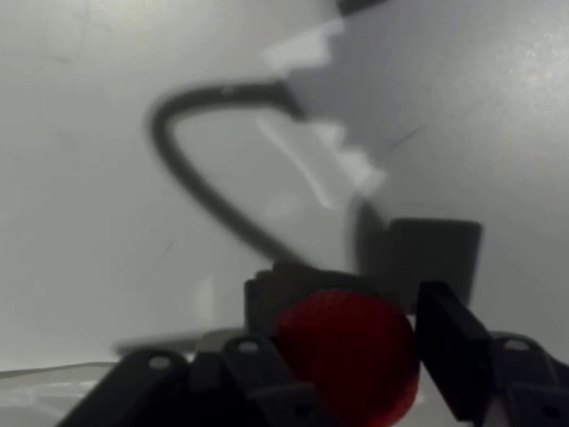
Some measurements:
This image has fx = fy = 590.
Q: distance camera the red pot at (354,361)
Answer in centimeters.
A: around 15.3 centimeters
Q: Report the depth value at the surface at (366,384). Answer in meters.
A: around 0.152 meters
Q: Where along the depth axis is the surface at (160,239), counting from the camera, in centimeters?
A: around 18.5 centimeters
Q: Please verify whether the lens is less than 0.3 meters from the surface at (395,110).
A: yes
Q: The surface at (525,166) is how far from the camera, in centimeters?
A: around 17.3 centimeters
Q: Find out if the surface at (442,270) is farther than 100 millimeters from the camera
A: yes
